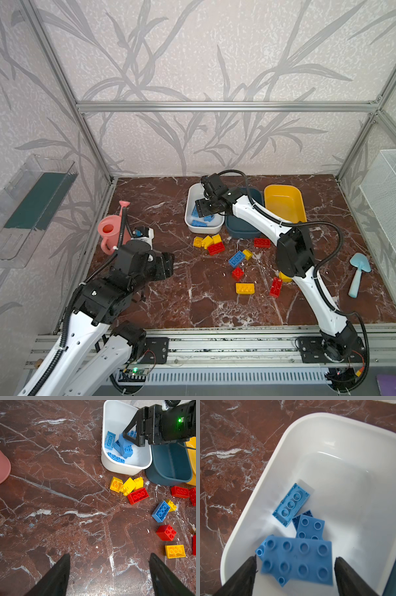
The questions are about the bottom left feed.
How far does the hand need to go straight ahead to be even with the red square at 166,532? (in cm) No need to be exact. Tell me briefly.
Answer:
17 cm or so.
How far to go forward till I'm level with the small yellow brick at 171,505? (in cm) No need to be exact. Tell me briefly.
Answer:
Close to 25 cm.
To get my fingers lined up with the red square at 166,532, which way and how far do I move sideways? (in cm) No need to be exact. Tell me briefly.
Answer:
16 cm right.
